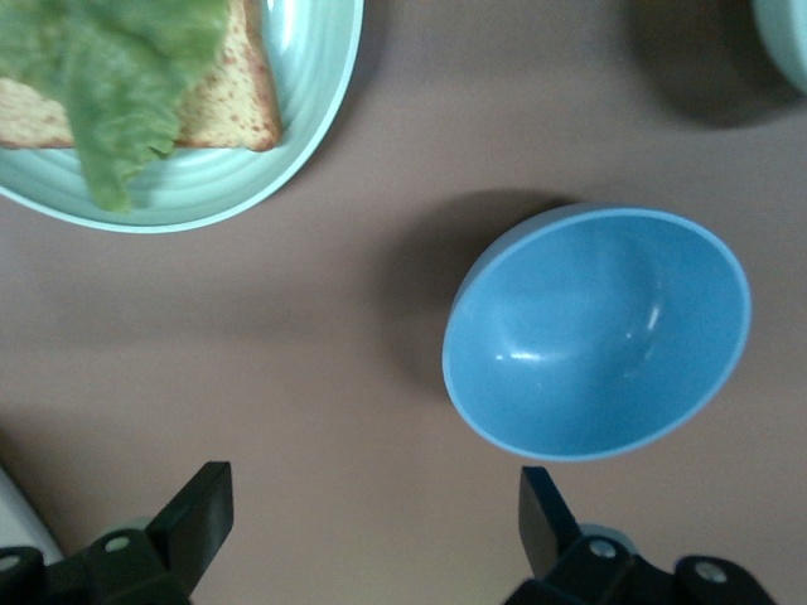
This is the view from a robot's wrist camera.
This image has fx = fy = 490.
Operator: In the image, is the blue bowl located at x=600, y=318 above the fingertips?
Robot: Yep.
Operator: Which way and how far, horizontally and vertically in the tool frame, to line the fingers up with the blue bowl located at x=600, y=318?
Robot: 0.115 meters right, 0.048 meters up.
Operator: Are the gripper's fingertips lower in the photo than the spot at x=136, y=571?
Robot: Nope.
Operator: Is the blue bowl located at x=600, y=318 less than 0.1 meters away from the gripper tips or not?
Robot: Nope.
